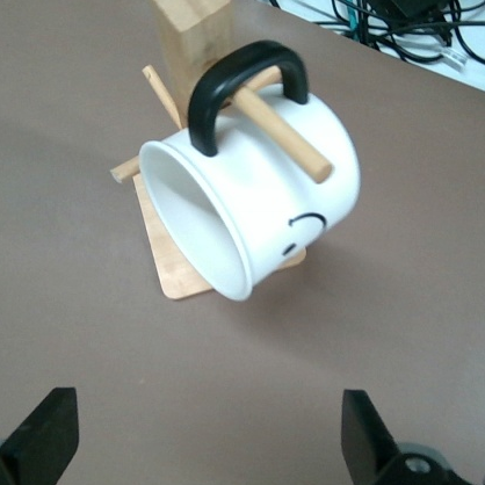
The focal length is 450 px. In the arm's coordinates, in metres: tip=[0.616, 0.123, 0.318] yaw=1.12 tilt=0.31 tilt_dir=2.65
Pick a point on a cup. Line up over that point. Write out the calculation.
Cup: at (238, 207)
Spot straight below the gripper: (227, 368)
Error right in the image ≈ 0.012 m
Error up in the image ≈ 0.085 m
Image right, in the arm's axes = (cos(yaw), sin(yaw)) = (cos(1.12), sin(1.12)) = (0.436, 0.900)
Image up, in the arm's axes = (-sin(yaw), cos(yaw)) = (-0.900, 0.436)
Move = error right * image right + error up * image up = 0.012 * (0.436, 0.900) + 0.085 * (-0.900, 0.436) = (-0.071, 0.048) m
New position = tip + move = (0.616, 0.123) + (-0.071, 0.048) = (0.545, 0.171) m
Length of the move = sqrt((-0.071)^2 + 0.048^2) = 0.086 m
Lined up before the move (within 0.02 m)? 0.086 >= 0.02, so no
